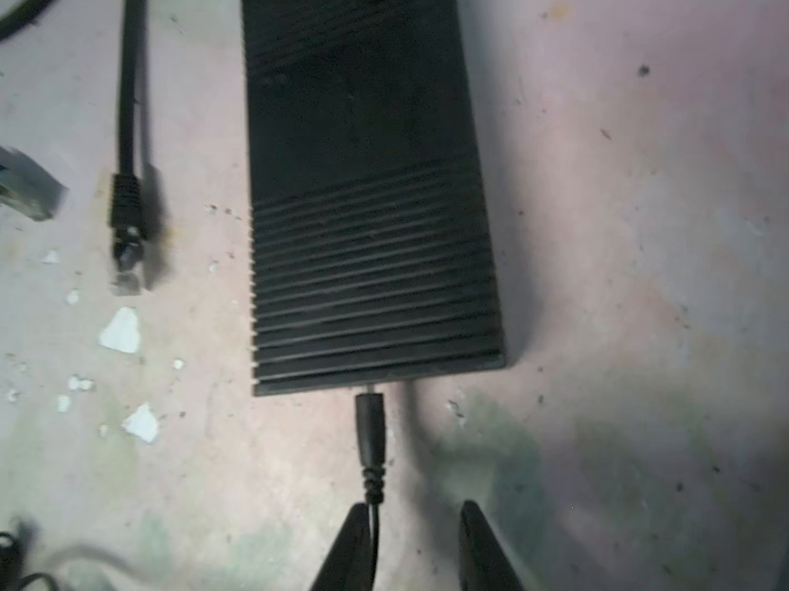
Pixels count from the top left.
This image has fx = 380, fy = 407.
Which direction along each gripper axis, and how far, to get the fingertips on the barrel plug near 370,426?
0.9 centimeters left, 1.5 centimeters up, 1.6 centimeters forward
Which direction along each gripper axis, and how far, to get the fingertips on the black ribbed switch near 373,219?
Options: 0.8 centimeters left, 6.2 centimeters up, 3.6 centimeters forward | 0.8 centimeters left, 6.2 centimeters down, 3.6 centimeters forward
0.8 centimeters left, 6.2 centimeters up, 3.6 centimeters forward
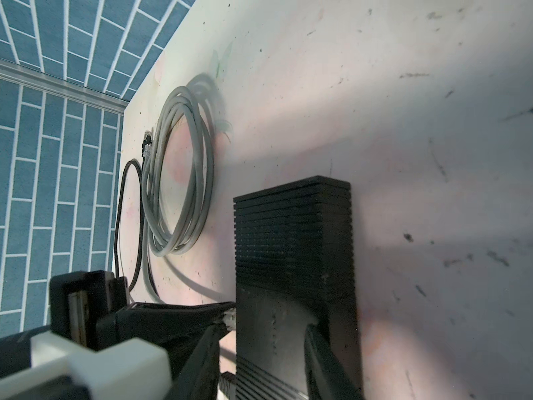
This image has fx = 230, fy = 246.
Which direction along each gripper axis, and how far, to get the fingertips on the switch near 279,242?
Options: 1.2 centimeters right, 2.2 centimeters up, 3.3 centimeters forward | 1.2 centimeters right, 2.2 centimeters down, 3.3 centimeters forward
1.2 centimeters right, 2.2 centimeters up, 3.3 centimeters forward
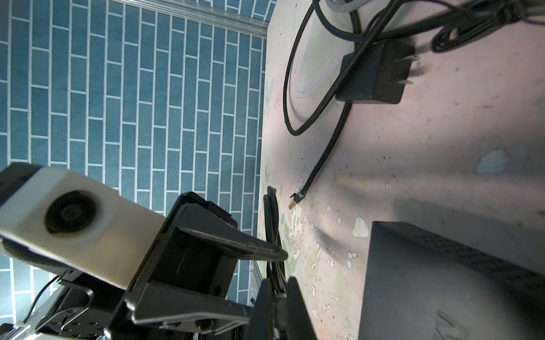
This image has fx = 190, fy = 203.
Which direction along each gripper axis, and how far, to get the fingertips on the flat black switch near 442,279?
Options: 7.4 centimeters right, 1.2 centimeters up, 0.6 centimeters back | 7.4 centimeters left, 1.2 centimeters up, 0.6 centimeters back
7.4 centimeters right, 1.2 centimeters up, 0.6 centimeters back
